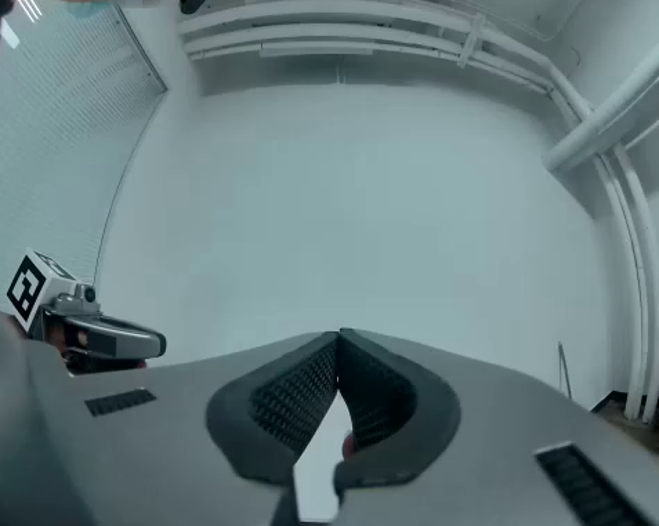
In this image, the depth of the spot at (478, 290) is roughly 94 centimeters.
In terms of distance to the camera, between the spot at (303, 89) and the spot at (495, 318) the larger belongs to the spot at (303, 89).
From the spot at (495, 318) to the spot at (459, 269) it is 34 centimeters.
The image puts the spot at (333, 205) at a depth of 103 centimeters.
The spot at (451, 276) appears at a camera distance of 96 centimeters.
The range from the camera to the spot at (459, 269) is 96 centimeters.
